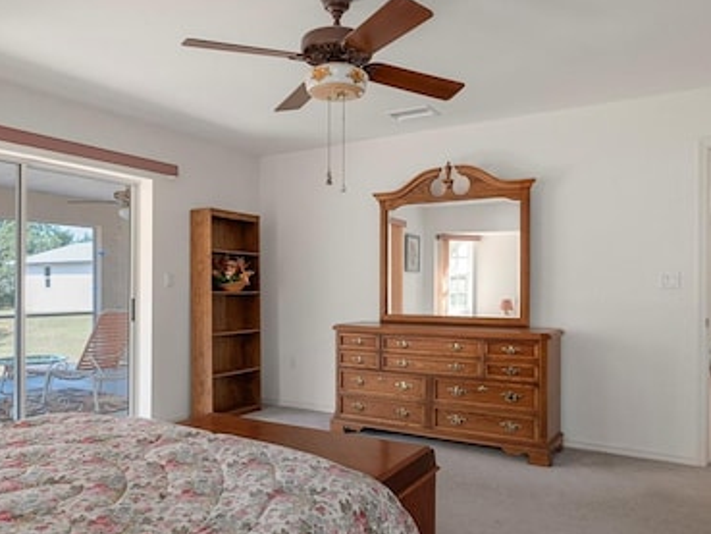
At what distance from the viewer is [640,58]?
318 centimetres

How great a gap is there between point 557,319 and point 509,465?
1133 millimetres

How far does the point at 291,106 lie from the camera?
2951 millimetres

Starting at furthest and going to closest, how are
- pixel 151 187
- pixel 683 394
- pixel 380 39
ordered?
pixel 151 187, pixel 683 394, pixel 380 39

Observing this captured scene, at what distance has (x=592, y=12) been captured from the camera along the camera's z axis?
2.65 m

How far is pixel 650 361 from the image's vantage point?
3805mm

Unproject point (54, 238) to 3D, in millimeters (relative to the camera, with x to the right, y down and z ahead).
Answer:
(-2114, -201, 4083)

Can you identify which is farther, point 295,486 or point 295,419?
point 295,419

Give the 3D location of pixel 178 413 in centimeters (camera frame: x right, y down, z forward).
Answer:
(-146, 121, 473)

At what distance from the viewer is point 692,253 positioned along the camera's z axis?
368 centimetres

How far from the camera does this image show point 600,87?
12.1 feet

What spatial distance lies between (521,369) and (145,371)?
2.86 m

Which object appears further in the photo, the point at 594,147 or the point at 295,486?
the point at 594,147

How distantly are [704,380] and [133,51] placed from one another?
3.91m

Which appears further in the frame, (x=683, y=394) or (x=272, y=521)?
(x=683, y=394)

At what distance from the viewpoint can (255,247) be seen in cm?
538

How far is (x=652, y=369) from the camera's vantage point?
3792 millimetres

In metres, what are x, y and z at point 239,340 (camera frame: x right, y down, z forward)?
(-1.07, 0.68, 5.36)

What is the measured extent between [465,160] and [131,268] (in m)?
2.78

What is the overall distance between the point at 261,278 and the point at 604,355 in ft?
10.2

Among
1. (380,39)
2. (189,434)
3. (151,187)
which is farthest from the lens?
(151,187)

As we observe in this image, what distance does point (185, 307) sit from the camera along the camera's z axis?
15.8ft

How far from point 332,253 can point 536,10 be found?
2.96m
